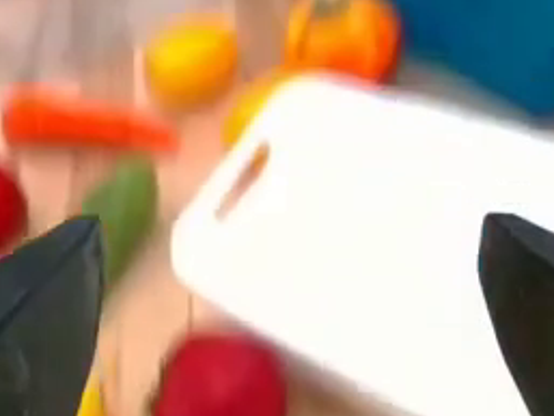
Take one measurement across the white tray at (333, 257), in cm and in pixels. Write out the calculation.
Actual span ≈ 14.4 cm
Opposite edges: (336, 380), (482, 116)
Apparent span = √((482 − 336)² + (380 − 116)²) = 302 px
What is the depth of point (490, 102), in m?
0.45
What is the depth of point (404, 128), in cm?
36.2
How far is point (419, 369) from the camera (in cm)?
30.3
